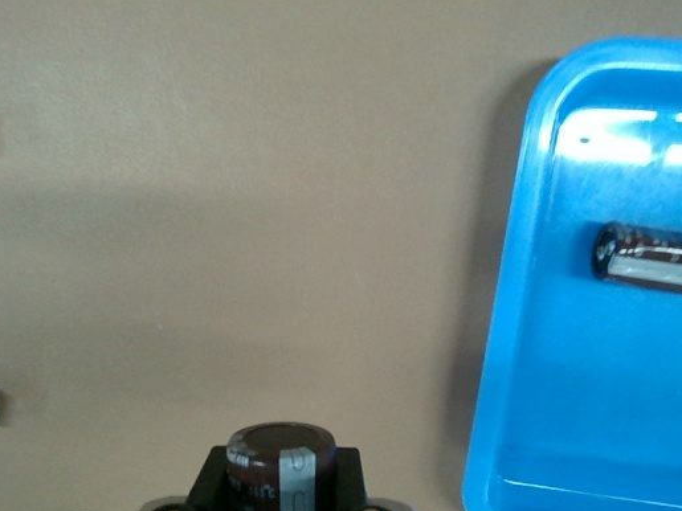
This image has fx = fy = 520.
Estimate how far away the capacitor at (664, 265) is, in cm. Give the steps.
Real size ≈ 2.8 cm
Opposite edges: (661, 289), (670, 232)
Size in the image = √((670 − 661)² + (289 − 232)²) = 58 px
Depth = focal length × real size ÷ size in the image = 520 × 2.8 ÷ 58 = 25.1 cm
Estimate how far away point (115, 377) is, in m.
0.326
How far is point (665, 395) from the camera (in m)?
0.282
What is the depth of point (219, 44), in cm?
27.3
